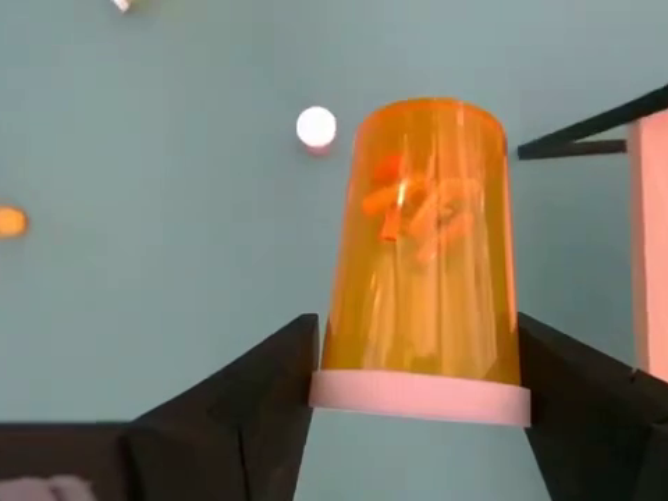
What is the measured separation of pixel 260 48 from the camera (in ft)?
1.179

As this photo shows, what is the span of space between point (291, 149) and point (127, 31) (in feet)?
0.503

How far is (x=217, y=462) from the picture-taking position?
0.174 ft

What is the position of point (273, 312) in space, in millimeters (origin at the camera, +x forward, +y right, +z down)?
(371, -49, 50)

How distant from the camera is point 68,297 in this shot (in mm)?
368

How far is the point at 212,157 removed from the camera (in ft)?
1.194

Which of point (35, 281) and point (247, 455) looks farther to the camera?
point (35, 281)

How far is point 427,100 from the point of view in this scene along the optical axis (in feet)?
0.333

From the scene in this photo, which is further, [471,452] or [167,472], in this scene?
[471,452]

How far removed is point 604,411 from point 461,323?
2.7 centimetres

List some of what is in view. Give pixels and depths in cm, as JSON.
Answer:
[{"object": "orange medicine bottle", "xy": [426, 238], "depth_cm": 8.9}]

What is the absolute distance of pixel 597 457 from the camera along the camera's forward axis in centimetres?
6.6

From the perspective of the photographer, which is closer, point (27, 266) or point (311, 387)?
point (311, 387)

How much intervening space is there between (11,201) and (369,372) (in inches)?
15.19

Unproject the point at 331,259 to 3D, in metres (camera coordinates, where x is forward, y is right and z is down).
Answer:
(0.370, -0.001, 0.007)

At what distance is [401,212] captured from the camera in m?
0.092

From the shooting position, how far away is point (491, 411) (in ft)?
0.249

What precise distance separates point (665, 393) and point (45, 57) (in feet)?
1.418
